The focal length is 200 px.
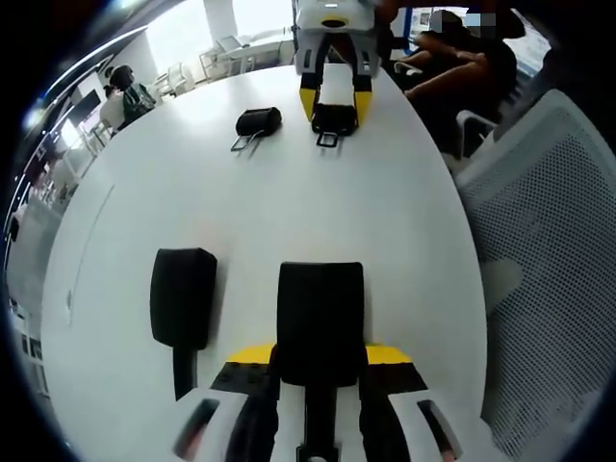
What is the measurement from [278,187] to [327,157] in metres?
0.06

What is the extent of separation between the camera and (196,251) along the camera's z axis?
0.12m

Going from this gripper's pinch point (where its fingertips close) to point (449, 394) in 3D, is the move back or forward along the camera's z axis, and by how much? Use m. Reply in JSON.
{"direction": "back", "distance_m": 0.019}

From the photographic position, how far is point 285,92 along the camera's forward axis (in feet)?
0.89

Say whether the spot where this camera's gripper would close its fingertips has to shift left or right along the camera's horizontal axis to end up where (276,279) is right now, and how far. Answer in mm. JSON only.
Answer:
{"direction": "left", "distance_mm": 31}

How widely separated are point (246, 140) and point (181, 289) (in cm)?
18.3

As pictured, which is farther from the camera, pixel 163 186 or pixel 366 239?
pixel 163 186

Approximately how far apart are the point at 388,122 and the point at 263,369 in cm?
28.5

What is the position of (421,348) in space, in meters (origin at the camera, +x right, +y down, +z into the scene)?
(0.074, 0.073, 0.115)

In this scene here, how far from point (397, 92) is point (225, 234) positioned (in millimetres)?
365

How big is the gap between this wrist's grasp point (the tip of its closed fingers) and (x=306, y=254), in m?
0.06

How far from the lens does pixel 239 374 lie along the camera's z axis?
0.07 metres

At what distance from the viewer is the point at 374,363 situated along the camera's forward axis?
0.256 feet

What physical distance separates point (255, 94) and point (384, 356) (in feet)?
1.30

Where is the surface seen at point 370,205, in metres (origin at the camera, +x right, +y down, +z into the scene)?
(0.046, -0.033, 0.165)

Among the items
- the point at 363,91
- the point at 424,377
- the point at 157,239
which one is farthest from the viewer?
the point at 363,91

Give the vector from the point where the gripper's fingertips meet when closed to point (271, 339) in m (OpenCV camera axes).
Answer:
(-0.033, 0.005, 0.008)

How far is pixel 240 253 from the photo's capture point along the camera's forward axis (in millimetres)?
151

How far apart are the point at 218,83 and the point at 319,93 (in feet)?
1.20

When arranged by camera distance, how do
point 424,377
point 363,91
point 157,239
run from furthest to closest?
point 363,91, point 157,239, point 424,377

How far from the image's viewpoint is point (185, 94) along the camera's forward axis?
0.36 meters

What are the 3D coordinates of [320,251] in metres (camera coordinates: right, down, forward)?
(0.004, 0.005, 0.149)

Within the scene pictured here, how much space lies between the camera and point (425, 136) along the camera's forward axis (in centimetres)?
21.0

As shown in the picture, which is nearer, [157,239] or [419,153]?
[157,239]

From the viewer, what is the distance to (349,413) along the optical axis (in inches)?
3.92

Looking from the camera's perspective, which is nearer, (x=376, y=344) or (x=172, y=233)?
(x=376, y=344)

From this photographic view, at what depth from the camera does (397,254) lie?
0.478 feet
